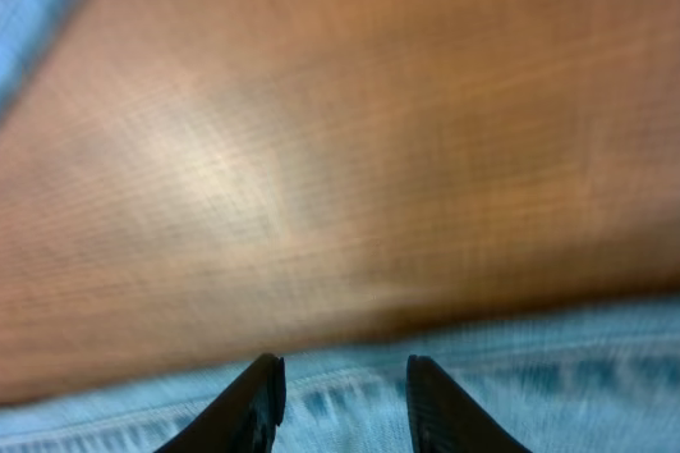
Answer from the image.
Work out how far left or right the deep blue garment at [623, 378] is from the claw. right 6.5 cm
